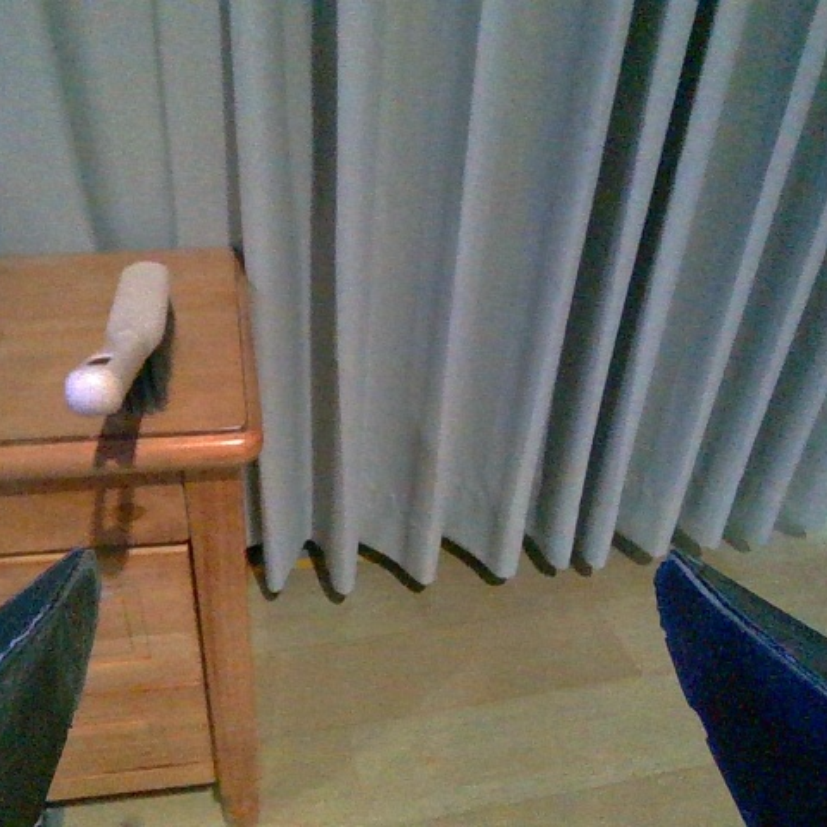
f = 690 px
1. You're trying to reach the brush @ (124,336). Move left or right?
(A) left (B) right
(A)
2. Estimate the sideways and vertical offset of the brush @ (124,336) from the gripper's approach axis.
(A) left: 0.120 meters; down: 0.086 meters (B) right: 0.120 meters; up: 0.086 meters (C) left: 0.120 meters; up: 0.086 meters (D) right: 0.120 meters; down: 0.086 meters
(A)
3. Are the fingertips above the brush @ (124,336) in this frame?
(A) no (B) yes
(A)
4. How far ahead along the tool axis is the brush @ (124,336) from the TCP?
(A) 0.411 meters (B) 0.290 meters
(B)
